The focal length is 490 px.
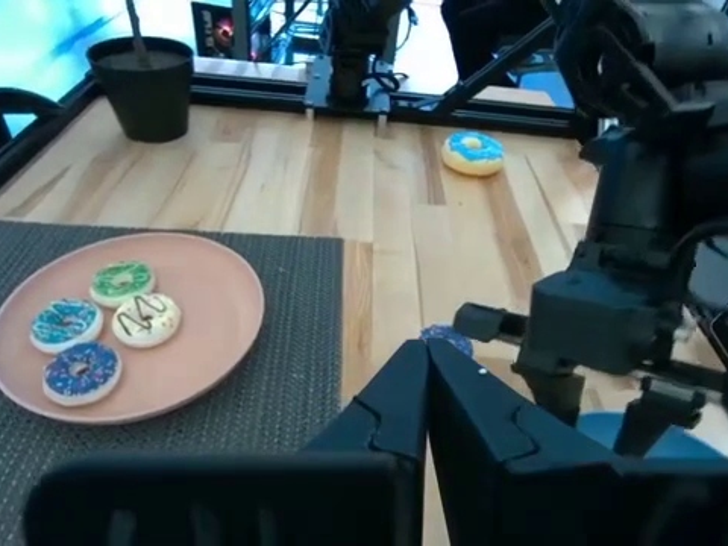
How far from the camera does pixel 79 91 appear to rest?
0.697 metres

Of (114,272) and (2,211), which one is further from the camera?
(2,211)

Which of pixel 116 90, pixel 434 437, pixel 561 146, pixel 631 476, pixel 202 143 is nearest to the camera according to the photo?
pixel 631 476

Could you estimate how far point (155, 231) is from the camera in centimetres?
50.8

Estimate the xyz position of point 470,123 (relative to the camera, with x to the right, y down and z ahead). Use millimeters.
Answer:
(166, -231, 755)

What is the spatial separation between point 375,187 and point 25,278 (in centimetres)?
37.0

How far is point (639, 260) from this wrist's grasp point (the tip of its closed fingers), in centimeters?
17.8

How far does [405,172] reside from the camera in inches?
25.22

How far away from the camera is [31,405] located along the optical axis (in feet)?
1.063

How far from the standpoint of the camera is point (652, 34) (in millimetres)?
234

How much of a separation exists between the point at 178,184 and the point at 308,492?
59.1 cm

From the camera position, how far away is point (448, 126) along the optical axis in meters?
0.754

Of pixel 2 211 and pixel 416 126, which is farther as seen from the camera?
pixel 416 126

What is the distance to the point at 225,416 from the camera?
13.97 inches

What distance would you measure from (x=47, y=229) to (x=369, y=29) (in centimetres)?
44.8

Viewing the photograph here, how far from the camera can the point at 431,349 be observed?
0.320 feet

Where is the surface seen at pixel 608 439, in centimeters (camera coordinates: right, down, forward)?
(17.4, 11.8, 33.9)

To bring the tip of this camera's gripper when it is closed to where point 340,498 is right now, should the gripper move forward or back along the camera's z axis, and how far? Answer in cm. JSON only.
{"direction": "back", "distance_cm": 7.4}

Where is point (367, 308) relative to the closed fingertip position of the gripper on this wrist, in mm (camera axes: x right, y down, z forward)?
(-11, 12, 341)

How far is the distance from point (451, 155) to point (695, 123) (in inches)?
17.10

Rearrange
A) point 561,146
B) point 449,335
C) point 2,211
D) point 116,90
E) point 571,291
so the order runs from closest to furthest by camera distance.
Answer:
1. point 571,291
2. point 449,335
3. point 2,211
4. point 116,90
5. point 561,146

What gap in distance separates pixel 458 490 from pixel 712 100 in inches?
9.19

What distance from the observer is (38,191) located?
21.33 inches

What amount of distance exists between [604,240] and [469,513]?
0.222m

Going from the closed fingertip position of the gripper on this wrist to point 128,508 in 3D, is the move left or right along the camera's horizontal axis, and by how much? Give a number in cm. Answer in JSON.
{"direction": "left", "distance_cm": 3.2}

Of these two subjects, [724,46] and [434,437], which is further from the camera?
[724,46]

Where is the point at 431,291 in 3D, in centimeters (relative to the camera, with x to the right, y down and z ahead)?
(6.6, 1.8, 47.2)
